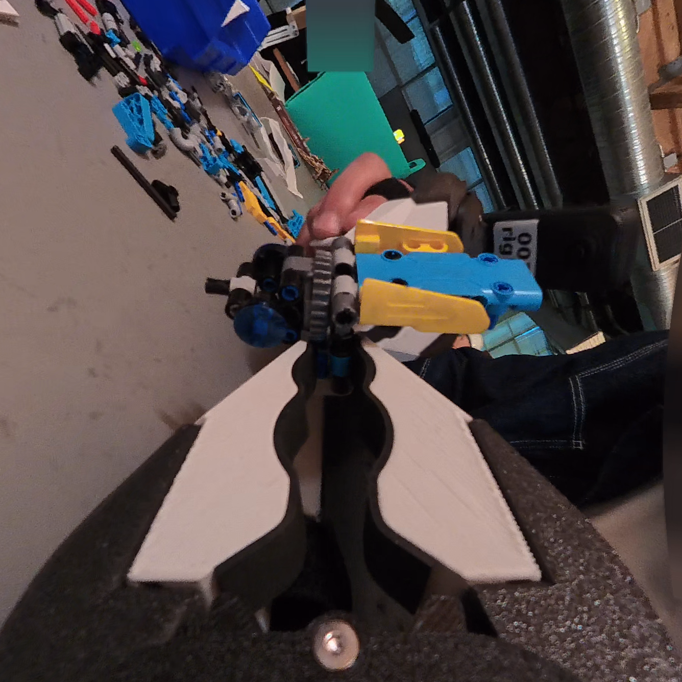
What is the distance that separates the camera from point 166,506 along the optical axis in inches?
2.82

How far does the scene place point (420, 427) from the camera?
92 millimetres

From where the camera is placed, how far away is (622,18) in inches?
117.98

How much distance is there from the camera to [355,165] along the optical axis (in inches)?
8.75

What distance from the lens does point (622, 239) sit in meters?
0.21

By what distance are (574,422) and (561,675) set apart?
382mm

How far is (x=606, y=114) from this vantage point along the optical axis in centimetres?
337.9

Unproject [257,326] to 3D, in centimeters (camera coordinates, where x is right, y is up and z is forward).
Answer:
(-2.6, 0.4, 12.8)

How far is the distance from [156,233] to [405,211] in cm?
14.5

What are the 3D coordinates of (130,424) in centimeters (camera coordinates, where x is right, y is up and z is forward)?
(-7.9, -3.2, 15.2)

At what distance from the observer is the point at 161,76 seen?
384mm

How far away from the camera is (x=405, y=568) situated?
6.7 cm

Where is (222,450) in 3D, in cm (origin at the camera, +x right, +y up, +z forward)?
(-2.5, -2.3, 8.5)

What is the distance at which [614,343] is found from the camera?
39.7 cm

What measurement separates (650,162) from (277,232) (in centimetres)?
401.7

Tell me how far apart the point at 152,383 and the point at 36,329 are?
47 mm

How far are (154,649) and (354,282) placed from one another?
0.329ft
